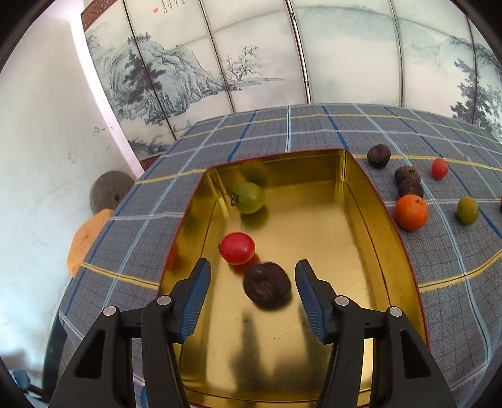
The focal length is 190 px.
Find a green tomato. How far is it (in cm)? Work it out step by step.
Pixel: (250, 197)
Edges: (235, 185), (260, 209)
Size in pixels = √((260 - 235)² + (209 - 185)²) = 35 px
Actual size ≈ 3.8 cm
Distance = focal length · actual size / size in pixels = 190 · 3.8 / 35 = 20.6 cm
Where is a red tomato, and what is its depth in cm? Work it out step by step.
Pixel: (237, 248)
Edges: (222, 256), (253, 240)
Size in pixels = √((253 - 222)² + (256 - 240)²) = 35 px
Actual size ≈ 3.1 cm
Distance = focal length · actual size / size in pixels = 190 · 3.1 / 35 = 16.8 cm
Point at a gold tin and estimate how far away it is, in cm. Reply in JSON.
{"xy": [313, 238], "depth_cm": 18.3}
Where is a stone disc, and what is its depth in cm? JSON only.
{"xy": [109, 191], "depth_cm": 119.6}
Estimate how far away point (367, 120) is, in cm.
36.1
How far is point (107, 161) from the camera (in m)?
1.23
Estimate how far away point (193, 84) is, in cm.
95.7
